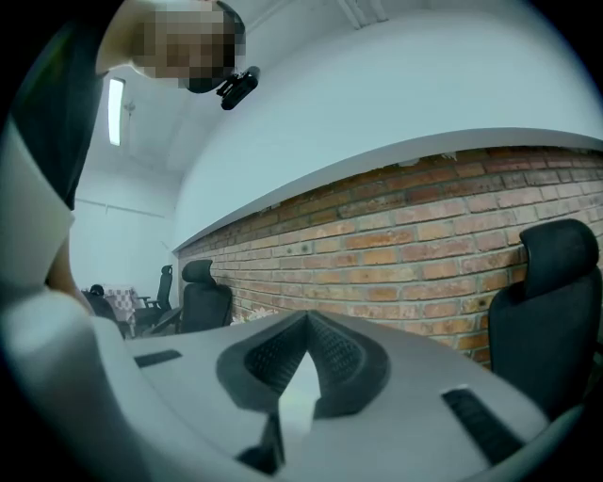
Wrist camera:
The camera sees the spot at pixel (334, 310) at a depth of 19 inches.
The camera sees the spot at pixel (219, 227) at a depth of 39 inches.
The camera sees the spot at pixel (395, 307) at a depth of 15 inches.
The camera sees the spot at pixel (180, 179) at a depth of 108 inches.
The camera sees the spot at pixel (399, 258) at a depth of 15 inches.
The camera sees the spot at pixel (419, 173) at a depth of 15 inches.
